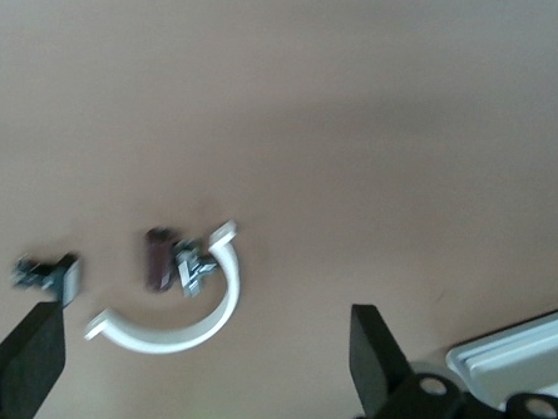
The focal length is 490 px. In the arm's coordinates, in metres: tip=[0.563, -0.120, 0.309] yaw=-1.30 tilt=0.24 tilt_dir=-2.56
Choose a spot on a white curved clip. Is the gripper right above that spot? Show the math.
White curved clip: at (211, 326)
Where the gripper would land: (200, 109)
Error right in the picture ≈ 0.001 m
Error up in the picture ≈ -0.241 m
Picture right, in the arm's axes = (cos(yaw), sin(yaw)) = (cos(-1.30), sin(-1.30)) = (0.267, -0.964)
Picture up, in the arm's axes = (-sin(yaw), cos(yaw)) = (0.964, 0.267)
Move = error right × picture right + error up × picture up = 0.001 × (0.267, -0.964) + (-0.241) × (0.964, 0.267) = (-0.232, -0.065) m
Target = tip + move = (0.563, -0.120) + (-0.232, -0.065) = (0.331, -0.185) m
Distance to move = √((-0.232)² + (-0.065)²) = 0.241 m
Lined up (within 0.02 m)? 0.241 ≥ 0.02, so no
